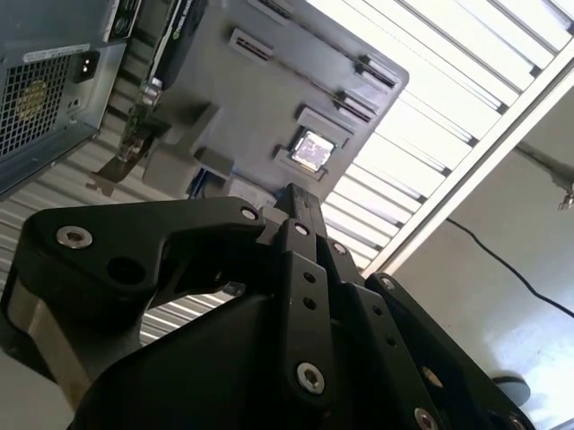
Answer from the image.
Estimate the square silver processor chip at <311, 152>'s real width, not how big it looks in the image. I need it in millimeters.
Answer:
around 35 mm
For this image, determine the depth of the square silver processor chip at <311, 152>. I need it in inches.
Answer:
around 13.7 in
